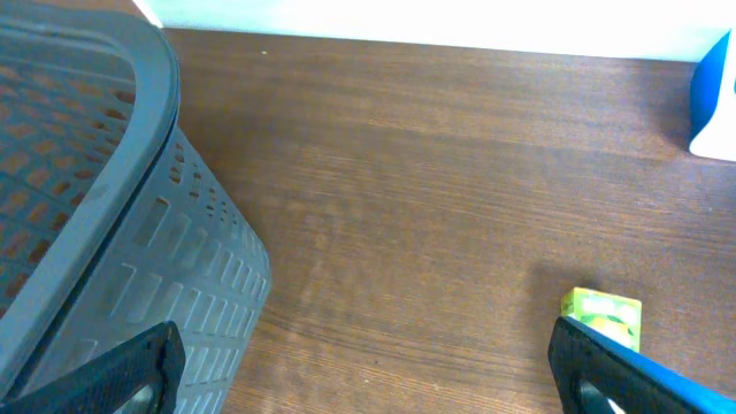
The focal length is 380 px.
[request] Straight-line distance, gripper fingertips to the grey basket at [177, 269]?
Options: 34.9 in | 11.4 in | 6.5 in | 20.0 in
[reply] 6.5 in
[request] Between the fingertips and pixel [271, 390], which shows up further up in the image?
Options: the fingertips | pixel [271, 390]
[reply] the fingertips
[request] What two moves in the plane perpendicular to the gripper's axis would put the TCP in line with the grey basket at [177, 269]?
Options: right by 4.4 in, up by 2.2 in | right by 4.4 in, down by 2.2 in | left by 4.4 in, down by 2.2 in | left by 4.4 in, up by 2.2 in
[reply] left by 4.4 in, down by 2.2 in
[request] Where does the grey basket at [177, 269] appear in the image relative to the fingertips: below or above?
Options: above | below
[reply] above
